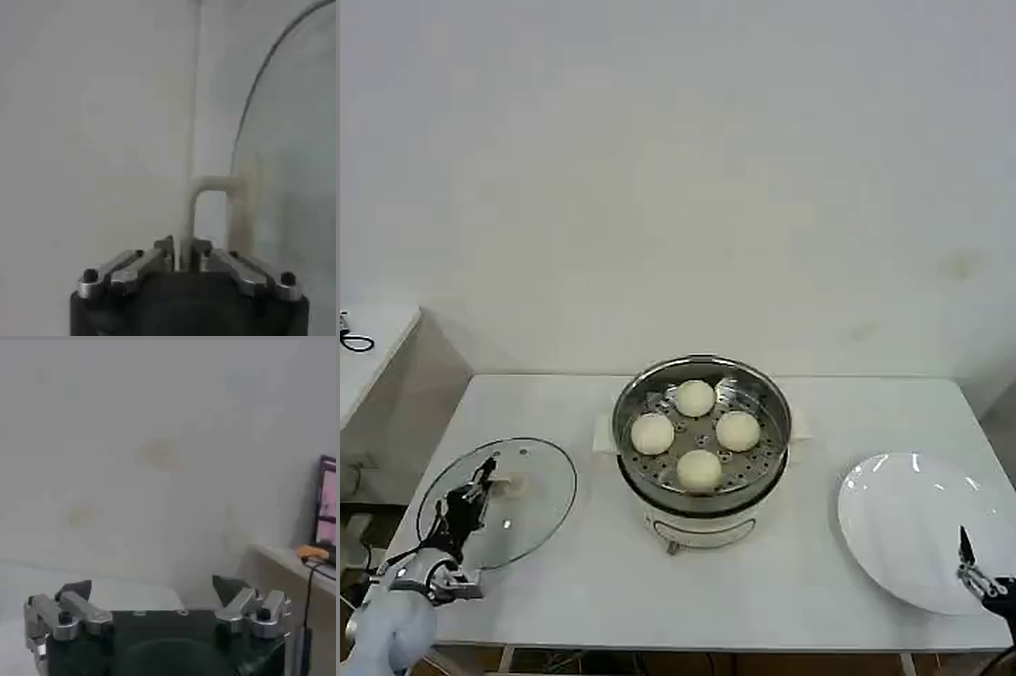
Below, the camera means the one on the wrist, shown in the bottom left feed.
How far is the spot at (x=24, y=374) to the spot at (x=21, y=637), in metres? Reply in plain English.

The straight-line distance between the spot at (x=24, y=374) and the spot at (x=21, y=637) is 0.519m.

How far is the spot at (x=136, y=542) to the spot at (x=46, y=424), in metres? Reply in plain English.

The straight-line distance between the spot at (x=136, y=542) and the spot at (x=46, y=424) is 0.335m.

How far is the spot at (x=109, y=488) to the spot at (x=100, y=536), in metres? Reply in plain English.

The straight-line distance between the spot at (x=109, y=488) and the spot at (x=100, y=536) is 0.114m.

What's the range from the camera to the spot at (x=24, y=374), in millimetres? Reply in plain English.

The camera sees the spot at (x=24, y=374) at a depth of 605mm.

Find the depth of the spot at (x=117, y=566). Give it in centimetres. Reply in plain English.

The camera is separated from the spot at (x=117, y=566) by 71.2cm.

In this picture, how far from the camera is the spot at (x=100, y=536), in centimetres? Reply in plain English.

The distance from the camera to the spot at (x=100, y=536) is 69.2cm.

